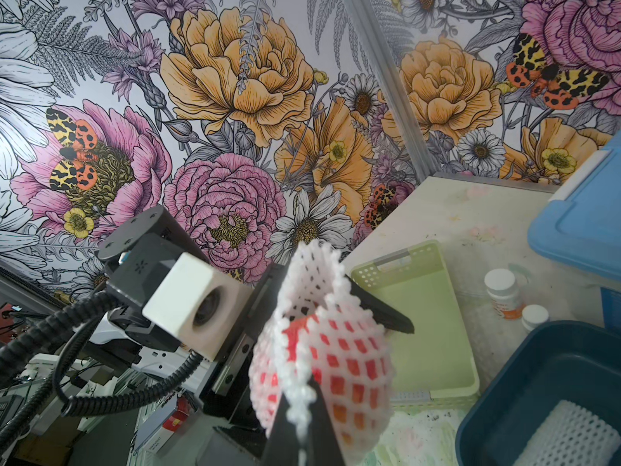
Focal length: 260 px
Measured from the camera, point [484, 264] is 54.7cm away.
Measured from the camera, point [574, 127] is 51.0cm away.
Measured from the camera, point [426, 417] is 41.9cm away.
